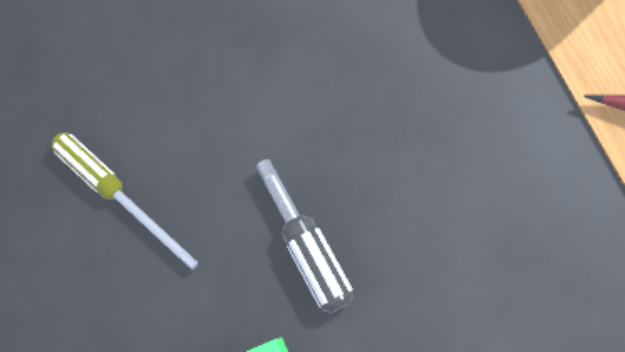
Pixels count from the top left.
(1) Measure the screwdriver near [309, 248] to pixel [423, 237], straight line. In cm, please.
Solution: 5.8 cm.
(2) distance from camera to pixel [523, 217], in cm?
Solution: 33.7 cm.
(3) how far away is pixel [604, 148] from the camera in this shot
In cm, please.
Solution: 33.3 cm.
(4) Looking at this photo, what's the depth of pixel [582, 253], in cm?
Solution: 32.9 cm.
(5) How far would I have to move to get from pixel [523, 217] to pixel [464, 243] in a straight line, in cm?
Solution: 3.0 cm.
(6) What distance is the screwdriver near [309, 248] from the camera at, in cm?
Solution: 33.6 cm.
